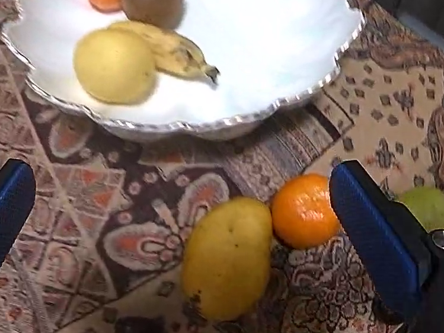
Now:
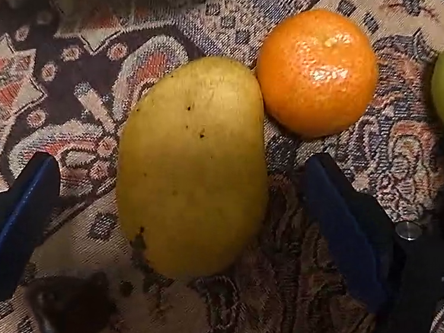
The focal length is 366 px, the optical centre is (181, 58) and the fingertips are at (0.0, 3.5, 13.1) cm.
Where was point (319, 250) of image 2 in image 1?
[295, 313]
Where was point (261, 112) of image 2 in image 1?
[270, 233]
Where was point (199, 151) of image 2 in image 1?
[233, 252]
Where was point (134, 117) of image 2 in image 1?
[197, 230]
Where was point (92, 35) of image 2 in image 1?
[165, 166]
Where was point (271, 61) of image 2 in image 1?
[280, 206]
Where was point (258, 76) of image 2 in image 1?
[271, 212]
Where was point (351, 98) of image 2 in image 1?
[322, 230]
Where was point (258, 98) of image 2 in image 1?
[270, 225]
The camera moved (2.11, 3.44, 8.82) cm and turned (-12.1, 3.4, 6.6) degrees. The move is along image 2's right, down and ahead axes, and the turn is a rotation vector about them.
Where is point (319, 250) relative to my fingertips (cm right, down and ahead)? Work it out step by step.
Same point in image 1: (295, 313)
Lens distortion: too large to triangulate
Depth ≈ 11.1 cm
Right of the camera ≈ 4.9 cm
Down from the camera ≈ 6.9 cm
Offset = (right, down, depth) − fingertips = (4.9, 6.9, 11.1) − (0.0, 3.5, 13.1) = (4.9, 3.4, -2.0) cm
If I closed now, would that point be between the fingertips? no
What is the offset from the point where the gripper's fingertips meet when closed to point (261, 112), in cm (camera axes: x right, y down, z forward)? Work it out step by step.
Same point in image 1: (270, 233)
Lens distortion: too large to triangulate
Depth ≈ 11.9 cm
Right of the camera = (x − centre x) × depth / focal length = (261 − 181) × 11.9 / 366 = 2.6 cm
Down from the camera = (y − centre y) × depth / focal length = (112 − 58) × 11.9 / 366 = 1.8 cm
Offset = (right, down, depth) − fingertips = (2.6, 1.8, 11.9) − (0.0, 3.5, 13.1) = (2.6, -1.7, -1.2) cm
If I closed now, would that point be between the fingertips? no
